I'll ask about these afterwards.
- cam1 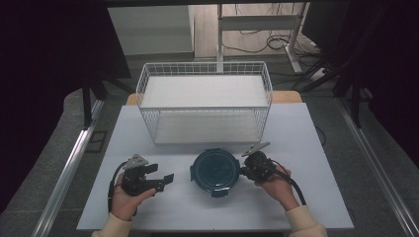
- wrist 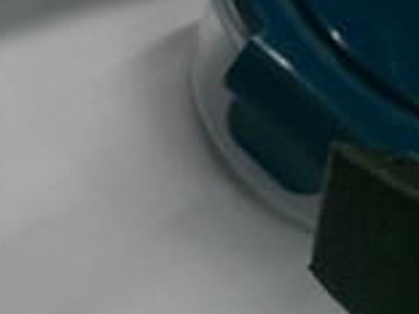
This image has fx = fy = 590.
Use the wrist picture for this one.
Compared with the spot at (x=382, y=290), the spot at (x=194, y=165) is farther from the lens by thirteen centimetres.
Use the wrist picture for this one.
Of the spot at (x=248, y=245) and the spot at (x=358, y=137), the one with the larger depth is the spot at (x=248, y=245).
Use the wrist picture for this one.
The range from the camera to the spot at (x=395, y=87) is eighteen centimetres.
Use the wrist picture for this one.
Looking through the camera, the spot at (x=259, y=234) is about twenty-two centimetres away.
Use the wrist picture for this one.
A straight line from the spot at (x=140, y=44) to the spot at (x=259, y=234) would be ten centimetres long.
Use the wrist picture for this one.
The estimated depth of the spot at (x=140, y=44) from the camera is twenty-five centimetres.
